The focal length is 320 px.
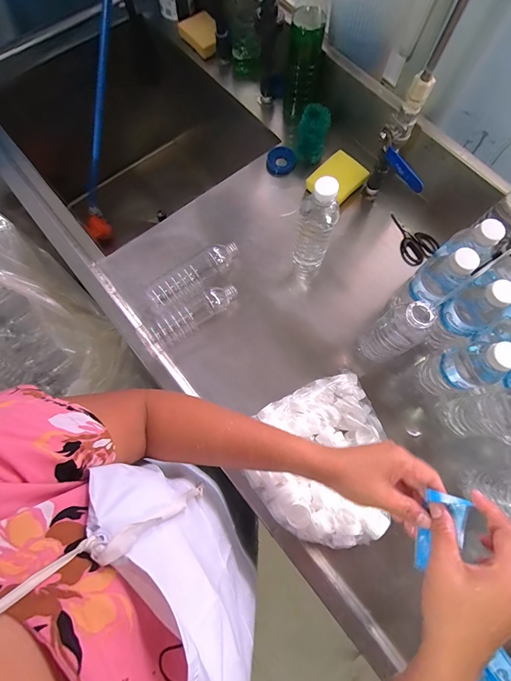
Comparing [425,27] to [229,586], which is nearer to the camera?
[229,586]

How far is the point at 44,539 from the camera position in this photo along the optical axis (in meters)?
0.19

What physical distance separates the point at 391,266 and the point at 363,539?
68.3 centimetres

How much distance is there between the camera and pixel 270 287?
22.91 inches

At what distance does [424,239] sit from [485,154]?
0.18m

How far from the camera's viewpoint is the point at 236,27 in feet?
2.20

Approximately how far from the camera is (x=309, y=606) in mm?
1122

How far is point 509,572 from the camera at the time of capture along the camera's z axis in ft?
0.85

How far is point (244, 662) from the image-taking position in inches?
10.30

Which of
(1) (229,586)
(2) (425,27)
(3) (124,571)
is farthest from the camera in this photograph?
(2) (425,27)

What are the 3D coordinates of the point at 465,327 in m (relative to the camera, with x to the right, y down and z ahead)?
(0.286, -0.018, 0.439)

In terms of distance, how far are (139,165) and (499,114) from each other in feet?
3.25

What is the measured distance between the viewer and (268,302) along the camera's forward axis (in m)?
0.57

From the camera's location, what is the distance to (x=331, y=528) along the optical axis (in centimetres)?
41.7

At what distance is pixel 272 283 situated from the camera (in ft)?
1.91

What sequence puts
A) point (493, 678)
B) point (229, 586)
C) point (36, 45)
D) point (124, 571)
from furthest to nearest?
point (36, 45)
point (493, 678)
point (229, 586)
point (124, 571)

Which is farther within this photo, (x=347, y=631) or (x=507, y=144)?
(x=507, y=144)

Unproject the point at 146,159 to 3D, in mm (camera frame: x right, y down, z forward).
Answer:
(-374, -622, 1111)

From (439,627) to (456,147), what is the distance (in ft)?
2.10

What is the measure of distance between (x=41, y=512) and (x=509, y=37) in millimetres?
812

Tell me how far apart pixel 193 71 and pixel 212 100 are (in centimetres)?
10.4

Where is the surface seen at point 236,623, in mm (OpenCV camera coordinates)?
(-16, 247, 282)
